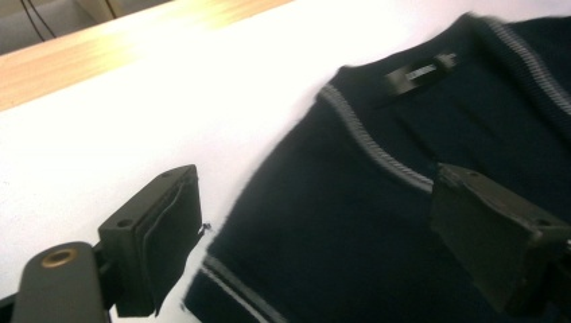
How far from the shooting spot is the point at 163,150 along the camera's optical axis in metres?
0.17

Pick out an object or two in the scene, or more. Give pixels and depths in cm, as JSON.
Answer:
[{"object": "white bench", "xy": [169, 115], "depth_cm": 18.3}]

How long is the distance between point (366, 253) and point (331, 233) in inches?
0.73

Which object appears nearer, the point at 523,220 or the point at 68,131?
the point at 523,220

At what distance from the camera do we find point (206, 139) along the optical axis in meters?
0.17

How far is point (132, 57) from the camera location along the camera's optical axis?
24.5 centimetres

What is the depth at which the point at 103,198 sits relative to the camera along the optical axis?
0.493 feet

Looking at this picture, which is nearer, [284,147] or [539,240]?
[539,240]

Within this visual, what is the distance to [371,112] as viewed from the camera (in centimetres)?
18.2

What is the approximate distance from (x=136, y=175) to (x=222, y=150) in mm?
48

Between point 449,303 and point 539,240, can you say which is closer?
point 539,240

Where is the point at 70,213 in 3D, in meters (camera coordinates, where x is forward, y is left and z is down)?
(0.145, 0.107, 0.026)

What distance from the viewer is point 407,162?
16.6cm

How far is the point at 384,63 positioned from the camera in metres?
0.20

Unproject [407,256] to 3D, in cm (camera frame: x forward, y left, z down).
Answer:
(13.7, -5.8, 4.5)

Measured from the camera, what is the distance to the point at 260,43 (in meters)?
0.23

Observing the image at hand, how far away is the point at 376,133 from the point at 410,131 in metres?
0.02

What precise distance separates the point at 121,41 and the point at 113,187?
6.59 inches
